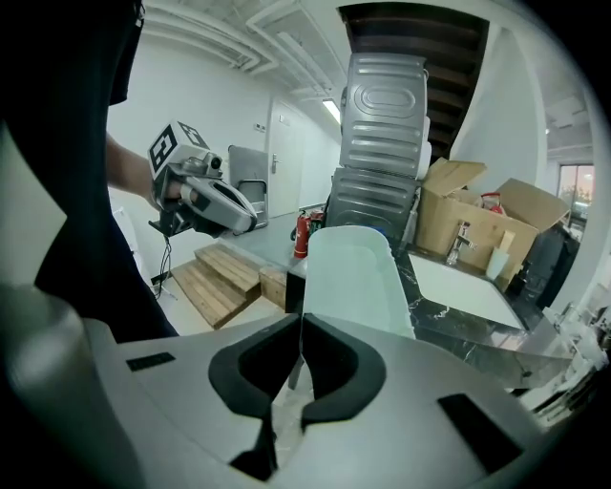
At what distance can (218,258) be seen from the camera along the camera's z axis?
146.4 cm

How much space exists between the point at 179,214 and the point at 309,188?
3.69 metres

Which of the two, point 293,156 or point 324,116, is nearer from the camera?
point 293,156

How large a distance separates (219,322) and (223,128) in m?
2.11

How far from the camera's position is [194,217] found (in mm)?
196

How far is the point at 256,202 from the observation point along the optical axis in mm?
1973

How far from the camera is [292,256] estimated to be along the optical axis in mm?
1520

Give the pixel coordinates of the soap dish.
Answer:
[353,278]

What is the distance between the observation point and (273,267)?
1.28 meters

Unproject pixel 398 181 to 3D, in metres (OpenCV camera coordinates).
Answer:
(0.539, -0.348, 0.721)

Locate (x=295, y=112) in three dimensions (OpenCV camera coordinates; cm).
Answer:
(-20.4, -258.1, 230.2)

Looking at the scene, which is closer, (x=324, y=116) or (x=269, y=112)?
(x=269, y=112)

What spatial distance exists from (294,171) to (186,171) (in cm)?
306.8

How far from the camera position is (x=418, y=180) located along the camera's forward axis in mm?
690

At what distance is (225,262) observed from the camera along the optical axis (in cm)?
141.4

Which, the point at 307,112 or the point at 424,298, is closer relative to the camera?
the point at 424,298

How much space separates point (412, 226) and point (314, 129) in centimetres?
347.0

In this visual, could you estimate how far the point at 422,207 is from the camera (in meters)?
0.71
